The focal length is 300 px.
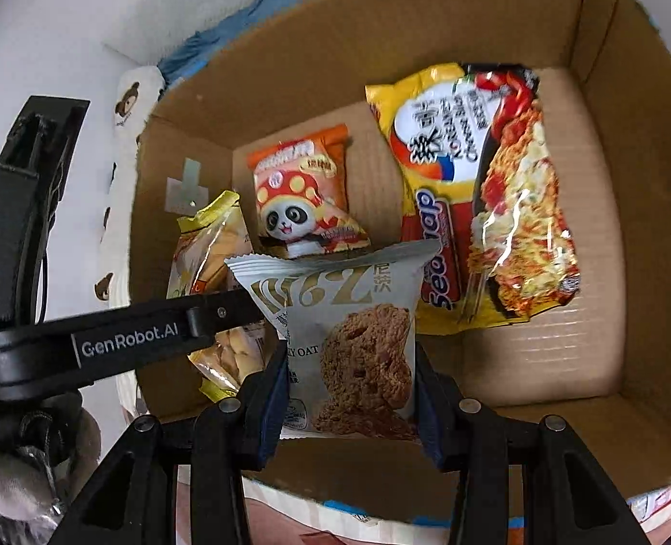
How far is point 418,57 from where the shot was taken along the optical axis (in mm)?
149

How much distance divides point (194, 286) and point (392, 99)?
17.4 cm

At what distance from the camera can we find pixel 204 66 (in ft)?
0.485

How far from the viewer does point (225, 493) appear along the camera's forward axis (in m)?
0.046

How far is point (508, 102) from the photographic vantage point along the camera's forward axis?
0.443ft

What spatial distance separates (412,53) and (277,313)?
0.570ft

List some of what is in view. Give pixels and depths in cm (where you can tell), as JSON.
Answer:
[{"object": "noodle packet", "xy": [481, 196]}, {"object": "silver oat cookie packet", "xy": [351, 330], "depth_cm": 9.6}]

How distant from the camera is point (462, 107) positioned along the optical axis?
0.147 m

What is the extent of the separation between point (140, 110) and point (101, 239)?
1.499 feet

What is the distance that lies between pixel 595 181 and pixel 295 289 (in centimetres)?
20.0

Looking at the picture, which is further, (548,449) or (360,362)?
(360,362)

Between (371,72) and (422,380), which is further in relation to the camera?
(371,72)

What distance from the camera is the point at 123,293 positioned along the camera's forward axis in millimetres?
380

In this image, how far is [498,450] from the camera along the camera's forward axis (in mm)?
54

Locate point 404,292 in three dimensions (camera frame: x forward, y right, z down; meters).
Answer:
(0.094, 0.022, 0.007)

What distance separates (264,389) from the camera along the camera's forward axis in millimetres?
86

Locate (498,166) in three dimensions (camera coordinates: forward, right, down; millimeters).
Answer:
(141, 90, -60)

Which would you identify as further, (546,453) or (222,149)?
(222,149)
